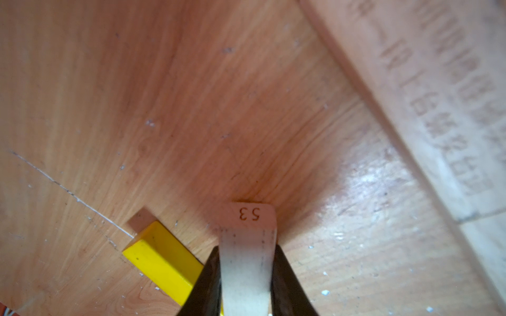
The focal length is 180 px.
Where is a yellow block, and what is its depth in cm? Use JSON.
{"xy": [155, 251], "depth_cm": 10.3}
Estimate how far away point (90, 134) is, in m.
0.097
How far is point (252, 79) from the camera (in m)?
0.064
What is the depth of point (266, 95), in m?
0.064
